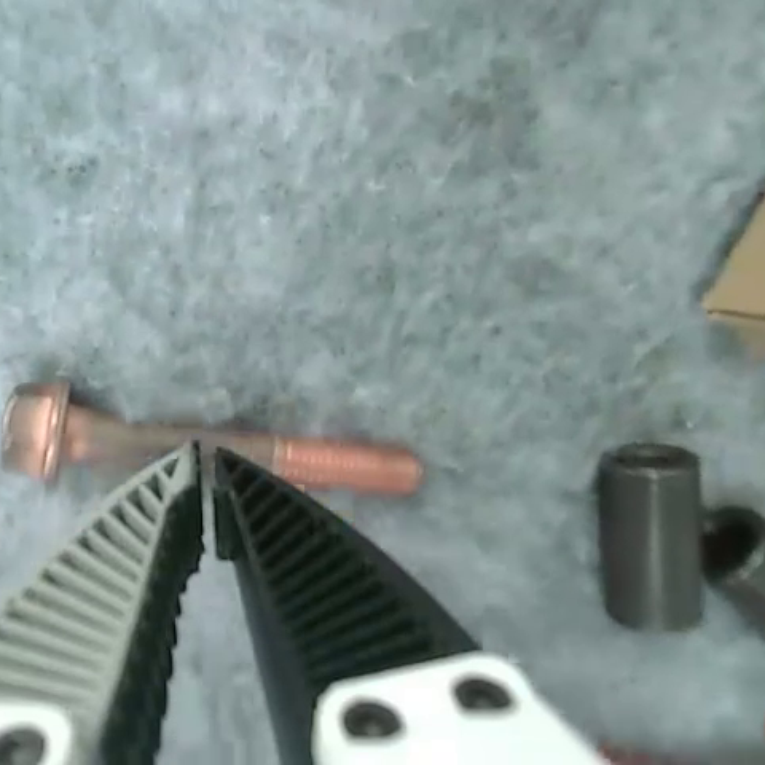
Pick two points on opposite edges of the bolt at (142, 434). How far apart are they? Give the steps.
True size ≈ 7.2 cm
Edge pixels: (3, 429), (398, 444)
Apparent size = √((398 - 3)² + (444 - 429)²) = 395 px
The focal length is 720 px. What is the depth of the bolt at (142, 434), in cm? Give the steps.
Distance from the camera = focal length × true size / apparent size = 720 × 7.2 / 395 = 13.1 cm
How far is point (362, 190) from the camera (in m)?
0.125
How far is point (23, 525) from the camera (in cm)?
13.5
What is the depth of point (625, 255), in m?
0.134
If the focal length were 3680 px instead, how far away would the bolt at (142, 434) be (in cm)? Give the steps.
Distance from the camera = focal length × true size / apparent size = 3680 × 7.2 / 395 = 67.1 cm
